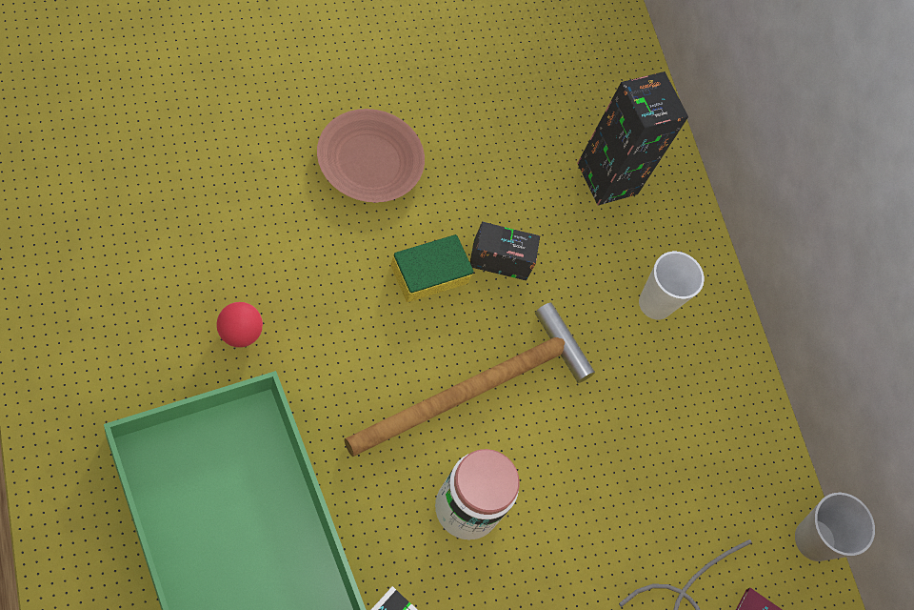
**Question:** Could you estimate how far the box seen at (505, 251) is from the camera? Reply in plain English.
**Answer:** Somewhere near 163 centimetres.

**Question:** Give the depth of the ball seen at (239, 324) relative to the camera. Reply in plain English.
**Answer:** 151 centimetres from the camera.

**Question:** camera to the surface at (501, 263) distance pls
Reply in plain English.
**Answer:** Roughly 164 centimetres from the viewpoint.

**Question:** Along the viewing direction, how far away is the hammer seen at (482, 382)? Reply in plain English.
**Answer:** 157 centimetres from the camera.

